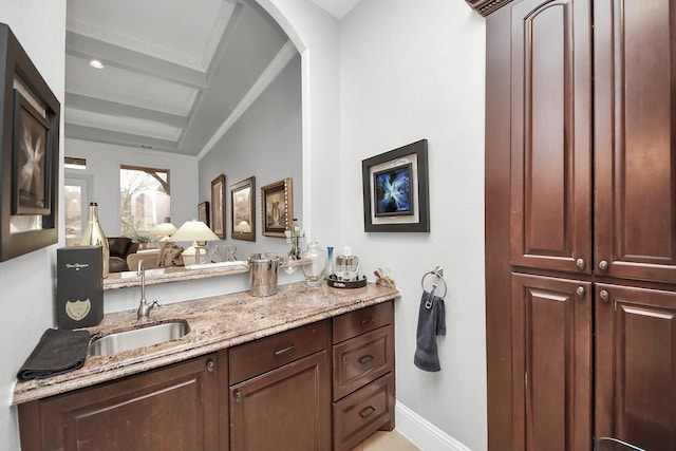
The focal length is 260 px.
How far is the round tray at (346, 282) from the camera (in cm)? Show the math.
Edge pixels: (326, 281), (367, 282)
True size: about 27.9 cm
Size in the image = sqrt((367 - 326)^2 + (282 - 281)^2) = 41 px
Distance from the camera = focal length * true size / size in the image = 260 * 27.9 / 41 = 176.9 cm
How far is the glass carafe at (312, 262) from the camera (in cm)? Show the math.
Edge pixels: (313, 240), (313, 285)
True size: about 32.1 cm
Size in the image = 285 - 240 = 45 px
Distance from the camera = focal length * true size / size in the image = 260 * 32.1 / 45 = 185.5 cm
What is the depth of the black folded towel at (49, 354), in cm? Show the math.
Edge pixels: (17, 379), (91, 335)
True size: about 27.7 cm
Size in the image = sqrt((91 - 17)^2 + (379 - 335)^2) = 86 px
Distance from the camera = focal length * true size / size in the image = 260 * 27.7 / 86 = 83.7 cm
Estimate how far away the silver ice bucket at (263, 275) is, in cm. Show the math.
Edge pixels: (263, 253), (263, 297)
True size: about 26.3 cm
Size in the image = 297 - 253 = 44 px
Distance from the camera = focal length * true size / size in the image = 260 * 26.3 / 44 = 155.4 cm
